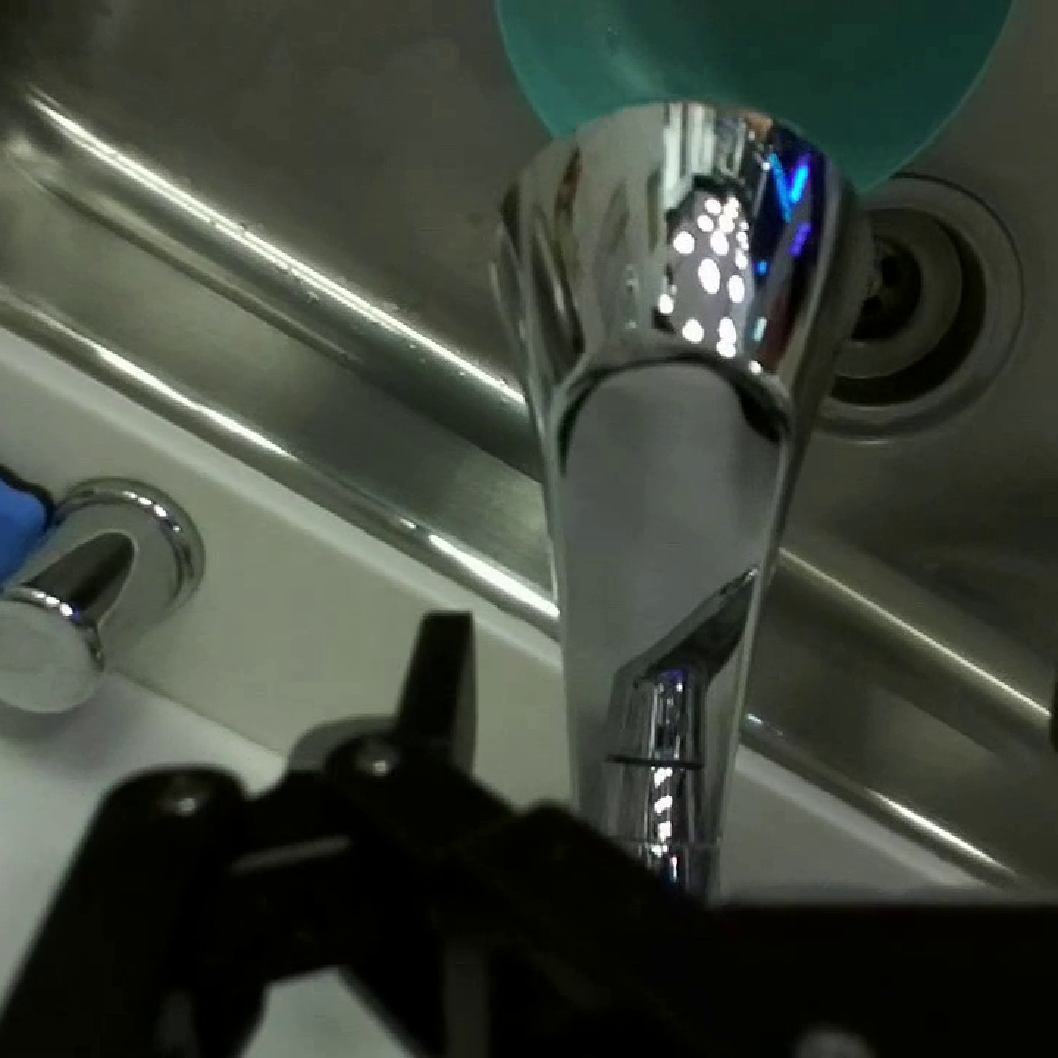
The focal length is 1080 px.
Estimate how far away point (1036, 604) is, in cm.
51.7
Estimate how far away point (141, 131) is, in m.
0.44
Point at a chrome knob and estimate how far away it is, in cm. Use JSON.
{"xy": [109, 575], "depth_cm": 34.1}
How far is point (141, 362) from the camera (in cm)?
36.8
